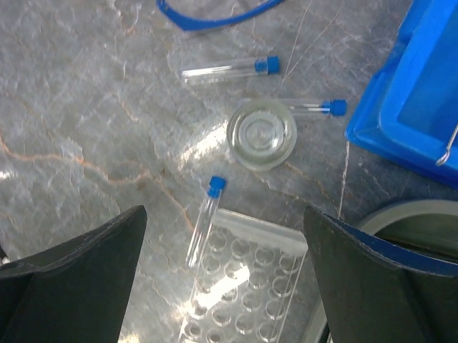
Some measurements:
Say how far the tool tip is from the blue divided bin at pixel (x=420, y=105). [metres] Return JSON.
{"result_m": 0.183}
